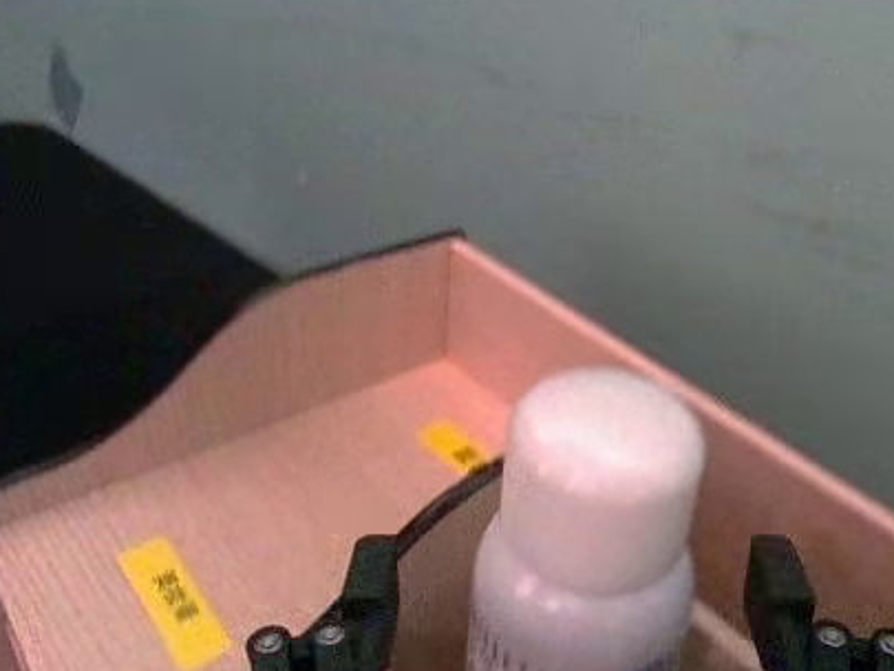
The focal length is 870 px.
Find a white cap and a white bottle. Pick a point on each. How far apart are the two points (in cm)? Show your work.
White cap: at (605, 458), depth: about 14.5 cm
White bottle: at (586, 583), depth: about 15.2 cm
Offset in the image plane: about 2.4 cm
Depth offset = 15.2 - 14.5 = 0.7 cm
Total distance = sqrt(offset in the image plane^2 + depth offset^2) = sqrt(2.4^2 + 0.7^2) = 2.5 cm
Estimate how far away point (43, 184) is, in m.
0.665
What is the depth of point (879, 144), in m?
0.284
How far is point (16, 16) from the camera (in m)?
0.747
